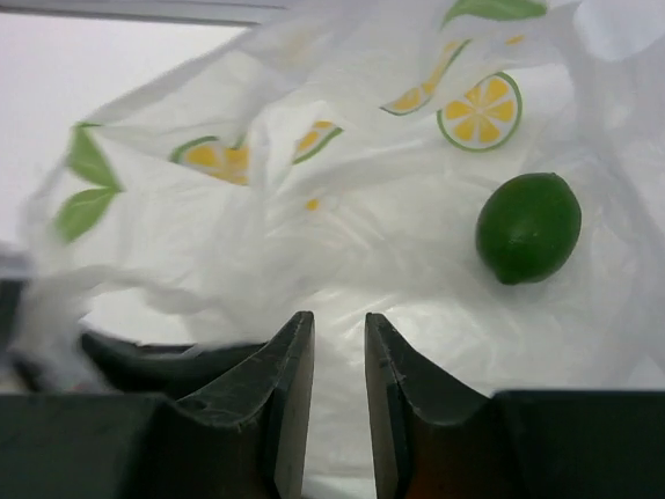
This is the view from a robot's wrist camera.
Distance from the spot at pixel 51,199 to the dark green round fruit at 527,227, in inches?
My estimate is 16.1 inches.
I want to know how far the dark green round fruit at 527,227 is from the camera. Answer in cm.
Maybe 29.5 centimeters.
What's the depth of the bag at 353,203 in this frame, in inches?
14.6 inches or so.
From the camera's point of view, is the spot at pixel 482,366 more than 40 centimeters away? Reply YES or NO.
NO
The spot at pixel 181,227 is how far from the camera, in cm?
The depth is 38.5 centimeters.
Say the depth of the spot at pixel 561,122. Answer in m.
I'd estimate 0.379 meters.
